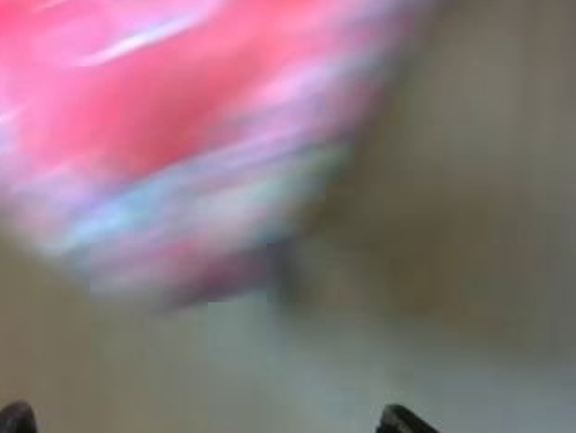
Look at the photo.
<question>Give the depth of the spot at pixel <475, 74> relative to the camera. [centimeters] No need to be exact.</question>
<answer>around 14 cm</answer>
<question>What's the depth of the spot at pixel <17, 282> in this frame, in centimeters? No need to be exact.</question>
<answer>around 18 cm</answer>
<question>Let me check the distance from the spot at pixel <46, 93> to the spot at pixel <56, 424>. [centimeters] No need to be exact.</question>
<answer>around 12 cm</answer>
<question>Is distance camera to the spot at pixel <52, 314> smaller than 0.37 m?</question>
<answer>yes</answer>
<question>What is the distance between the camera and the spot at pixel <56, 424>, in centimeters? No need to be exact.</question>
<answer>around 19 cm</answer>
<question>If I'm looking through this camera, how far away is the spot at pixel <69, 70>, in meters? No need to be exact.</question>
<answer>around 0.11 m</answer>
